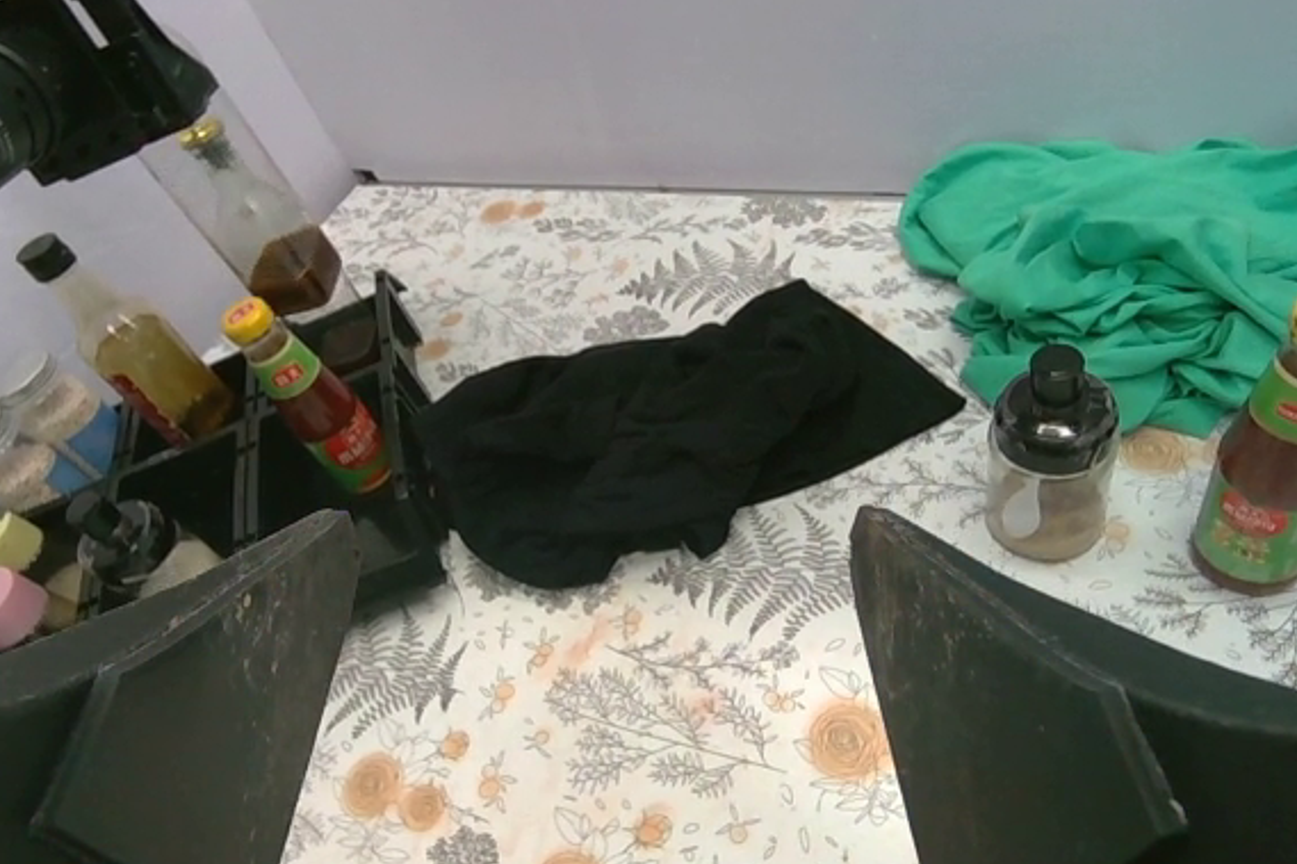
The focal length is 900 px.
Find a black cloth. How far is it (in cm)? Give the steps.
Position in the image: (605, 452)
Edges: (445, 505), (923, 369)
Apparent span = √((923 - 445)² + (505 - 369)²) = 497 px
Physical span ≈ 35.7 cm
Distance = focal length × physical span / apparent span = 900 × 35.7 / 497 = 64.6 cm
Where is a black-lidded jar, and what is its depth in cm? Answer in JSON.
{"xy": [1056, 418], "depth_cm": 44.9}
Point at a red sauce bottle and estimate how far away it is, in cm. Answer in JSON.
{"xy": [1270, 502], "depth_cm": 41.8}
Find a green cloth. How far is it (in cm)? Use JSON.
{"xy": [1168, 263], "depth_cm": 54.8}
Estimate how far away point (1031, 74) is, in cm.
68.1
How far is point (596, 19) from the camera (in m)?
0.804
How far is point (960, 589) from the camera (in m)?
0.104
